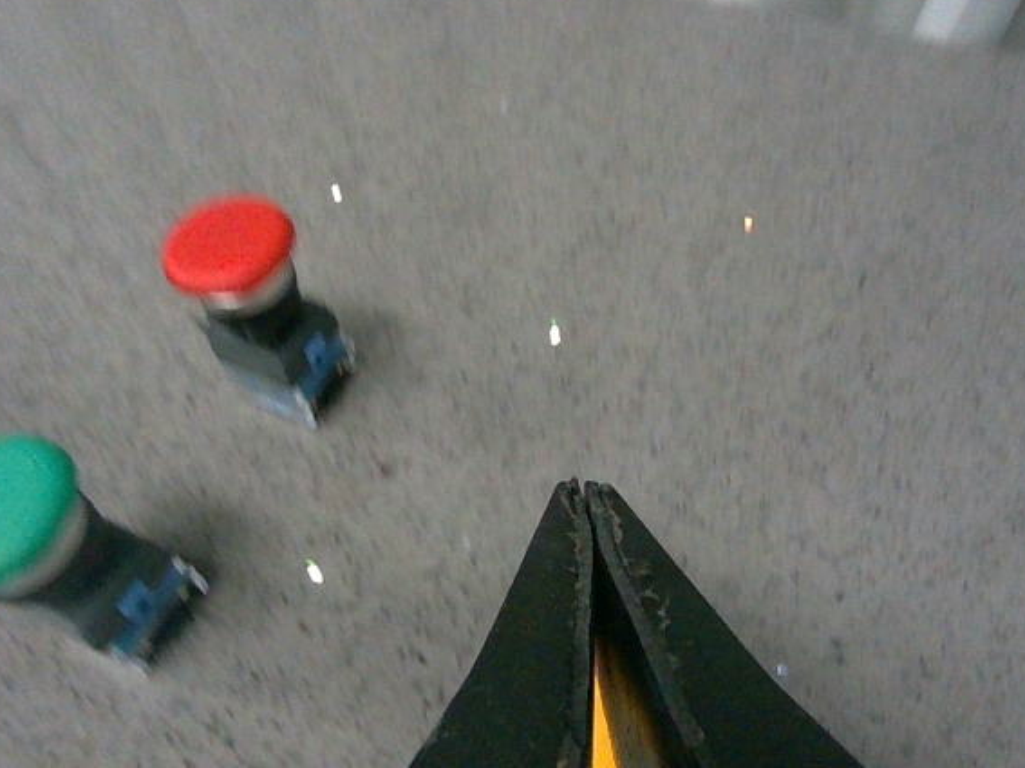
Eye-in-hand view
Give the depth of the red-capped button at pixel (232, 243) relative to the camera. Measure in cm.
Somewhere near 20.4 cm.
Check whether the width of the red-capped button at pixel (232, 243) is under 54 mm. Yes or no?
yes
